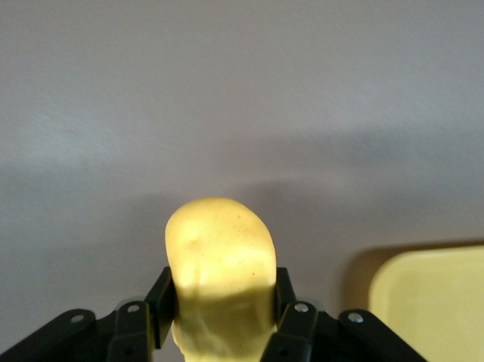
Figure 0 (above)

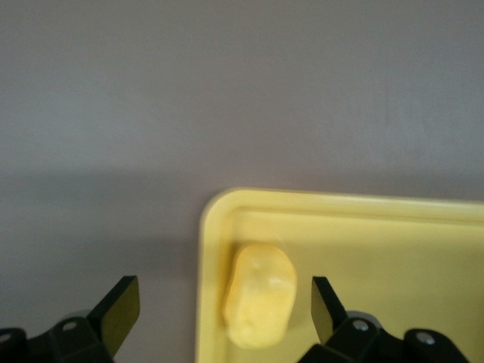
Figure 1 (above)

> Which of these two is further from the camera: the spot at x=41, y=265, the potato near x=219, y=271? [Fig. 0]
spot at x=41, y=265
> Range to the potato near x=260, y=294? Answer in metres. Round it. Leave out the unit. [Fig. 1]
0.25
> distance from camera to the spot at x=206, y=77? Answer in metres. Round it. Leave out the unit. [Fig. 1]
0.28
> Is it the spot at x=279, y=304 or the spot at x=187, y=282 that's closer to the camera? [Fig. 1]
spot at x=279, y=304
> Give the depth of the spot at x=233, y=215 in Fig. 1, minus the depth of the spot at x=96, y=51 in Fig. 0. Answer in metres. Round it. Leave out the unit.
0.06
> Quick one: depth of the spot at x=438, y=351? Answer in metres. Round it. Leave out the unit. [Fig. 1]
0.09
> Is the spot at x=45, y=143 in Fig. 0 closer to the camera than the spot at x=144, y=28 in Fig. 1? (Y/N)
Y.
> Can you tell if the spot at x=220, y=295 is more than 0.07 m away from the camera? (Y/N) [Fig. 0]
Y.
